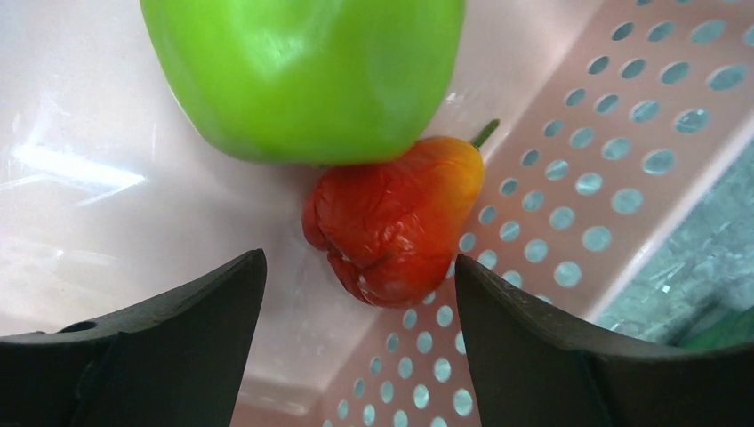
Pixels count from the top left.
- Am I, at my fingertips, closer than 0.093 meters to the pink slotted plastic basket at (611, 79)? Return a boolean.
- False
